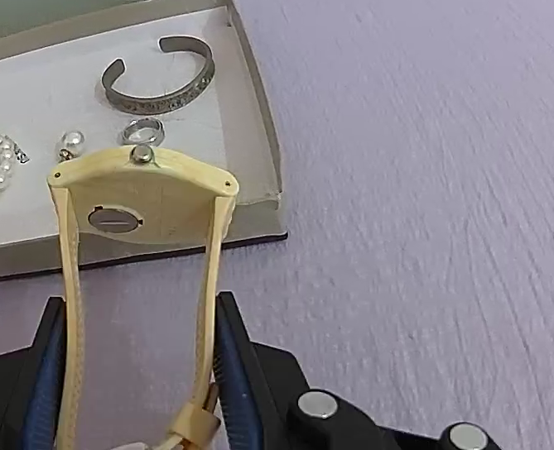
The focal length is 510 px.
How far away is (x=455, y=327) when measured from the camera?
0.593ft

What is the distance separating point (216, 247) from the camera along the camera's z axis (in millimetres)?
120

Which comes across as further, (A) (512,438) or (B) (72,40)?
(B) (72,40)

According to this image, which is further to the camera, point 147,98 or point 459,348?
point 147,98

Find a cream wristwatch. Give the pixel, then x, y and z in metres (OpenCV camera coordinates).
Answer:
[142,208], at (-0.034, -0.004, 0.127)

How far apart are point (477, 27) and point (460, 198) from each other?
0.499ft

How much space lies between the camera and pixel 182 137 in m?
0.254

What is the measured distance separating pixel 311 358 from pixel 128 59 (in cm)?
22.2

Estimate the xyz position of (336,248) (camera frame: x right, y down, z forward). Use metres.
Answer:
(0.024, 0.010, 0.207)

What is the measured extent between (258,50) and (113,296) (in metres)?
0.181

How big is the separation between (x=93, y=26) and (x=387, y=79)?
0.195 metres

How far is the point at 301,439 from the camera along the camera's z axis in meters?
0.080

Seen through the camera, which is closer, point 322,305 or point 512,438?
point 512,438

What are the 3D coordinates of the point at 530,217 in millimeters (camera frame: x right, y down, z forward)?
(115, -1, 208)

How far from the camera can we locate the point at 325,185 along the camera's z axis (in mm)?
229

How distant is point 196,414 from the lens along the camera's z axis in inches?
4.31

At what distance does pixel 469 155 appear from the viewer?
9.17 inches

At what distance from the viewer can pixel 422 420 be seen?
6.32 inches
